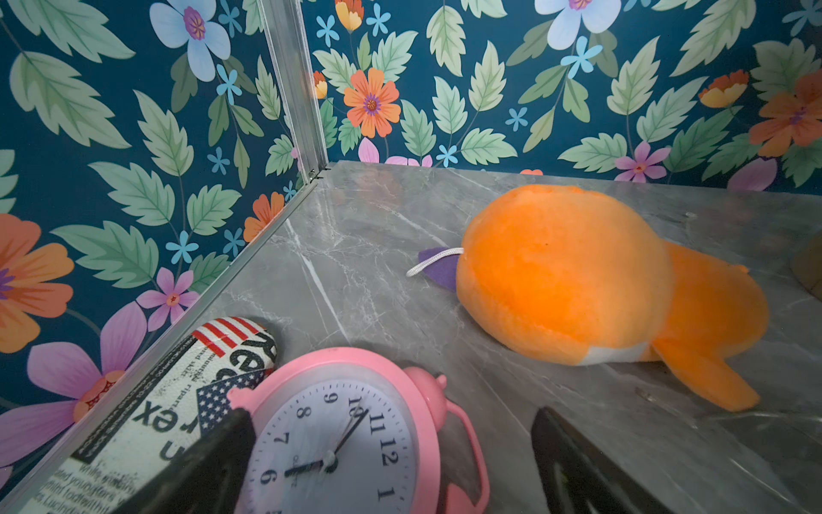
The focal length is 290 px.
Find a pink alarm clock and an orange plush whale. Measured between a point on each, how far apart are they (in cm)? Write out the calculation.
Pink alarm clock: at (346, 414), depth ≈ 15.3 cm
Orange plush whale: at (572, 282), depth ≈ 14.7 cm
Offset across the image ≈ 13.4 cm
Depth offset = 15.3 - 14.7 = 0.6 cm
Distance = √(offset across the image² + depth offset²) = √(13.4² + 0.6²) = 13.4 cm
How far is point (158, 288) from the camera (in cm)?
27.7
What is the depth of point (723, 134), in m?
0.335
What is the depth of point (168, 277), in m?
0.283
